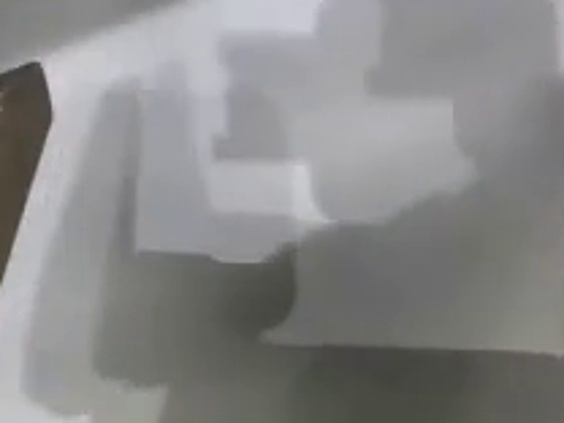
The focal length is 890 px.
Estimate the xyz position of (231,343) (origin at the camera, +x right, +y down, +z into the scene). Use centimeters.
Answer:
(-0.9, 2.4, 16.9)

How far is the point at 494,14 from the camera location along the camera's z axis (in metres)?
0.177

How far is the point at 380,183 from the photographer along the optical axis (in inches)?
6.74

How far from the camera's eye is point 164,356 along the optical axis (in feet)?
0.559

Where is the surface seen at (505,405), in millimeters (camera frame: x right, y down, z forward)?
(41, 35, 163)

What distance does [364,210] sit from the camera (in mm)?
171

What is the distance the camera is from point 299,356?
0.167m

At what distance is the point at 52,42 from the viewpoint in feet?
0.667

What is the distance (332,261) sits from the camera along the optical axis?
0.557ft

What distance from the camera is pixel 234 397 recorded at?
16.7cm

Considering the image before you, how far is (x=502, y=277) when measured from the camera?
0.544 feet
